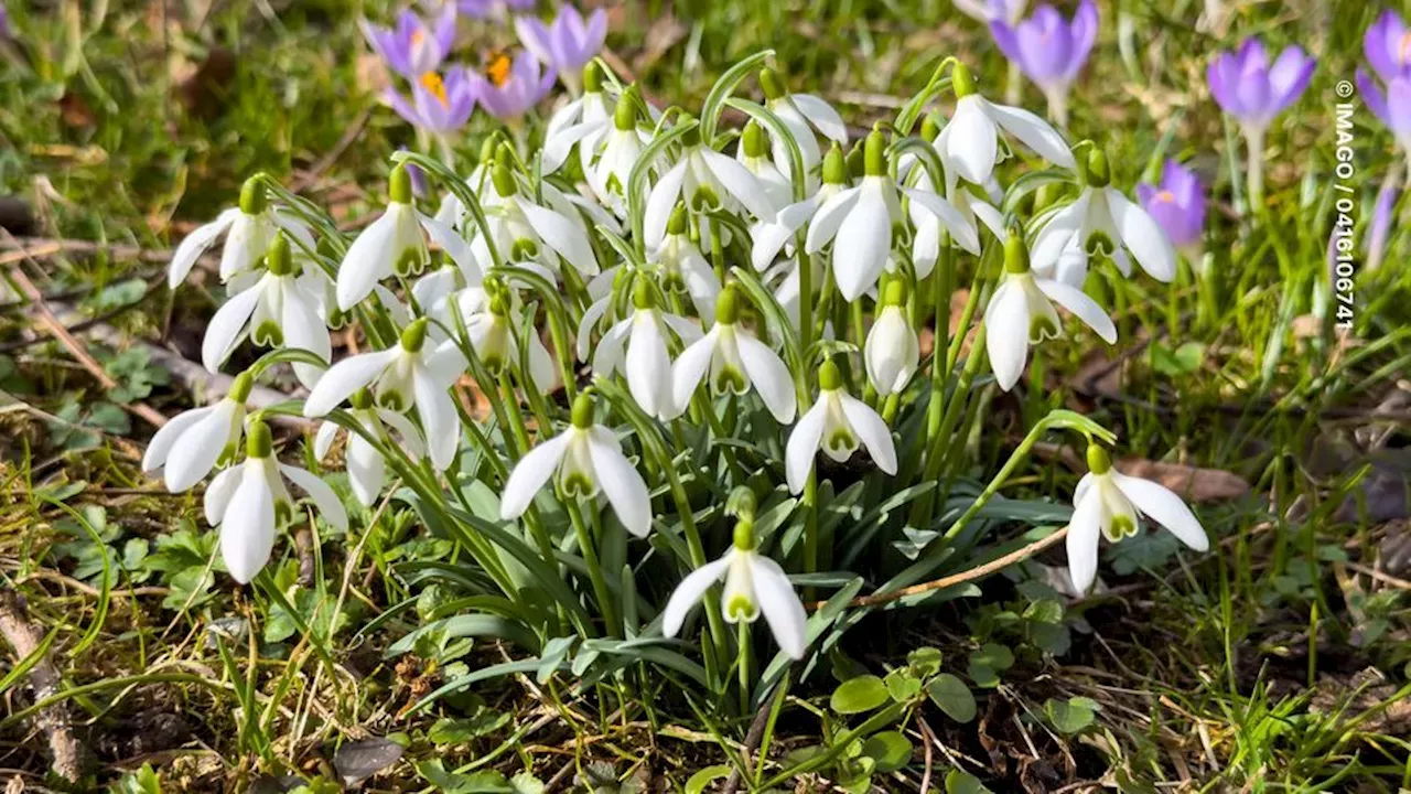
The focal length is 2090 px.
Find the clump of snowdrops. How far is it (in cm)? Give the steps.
Location: (679, 366)
Edge pixels: (154, 442), (1170, 272)
Size in pixels = sqrt((1170 - 154)^2 + (442 - 272)^2) = 1030 px
Actual size: about 21.3 cm
Depth = focal length * actual size / size in pixels = 2090 * 21.3 / 1030 = 43.2 cm
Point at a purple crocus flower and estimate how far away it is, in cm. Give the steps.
Location: (1259, 82)
Edge pixels: (1210, 92), (1316, 65)
Size in pixels = sqrt((1316 - 1210)^2 + (92 - 65)^2) = 109 px
Actual size: about 3.2 cm
Depth = focal length * actual size / size in pixels = 2090 * 3.2 / 109 = 61.4 cm
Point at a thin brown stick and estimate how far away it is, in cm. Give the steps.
Location: (961, 576)
Edge pixels: (809, 607), (1066, 536)
Size in pixels = sqrt((1066 - 809)^2 + (607 - 536)^2) = 267 px
Actual size: about 5.5 cm
Depth = focal length * actual size / size in pixels = 2090 * 5.5 / 267 = 43.1 cm
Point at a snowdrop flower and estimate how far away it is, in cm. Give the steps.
Location: (875, 224)
Edge pixels: (810, 253), (935, 194)
Size in pixels = sqrt((935 - 810)^2 + (253 - 194)^2) = 138 px
Actual size: about 2.7 cm
Depth = focal length * actual size / size in pixels = 2090 * 2.7 / 138 = 40.9 cm
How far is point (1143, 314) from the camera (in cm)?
63.2
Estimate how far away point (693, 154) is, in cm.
42.5
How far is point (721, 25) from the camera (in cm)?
81.4
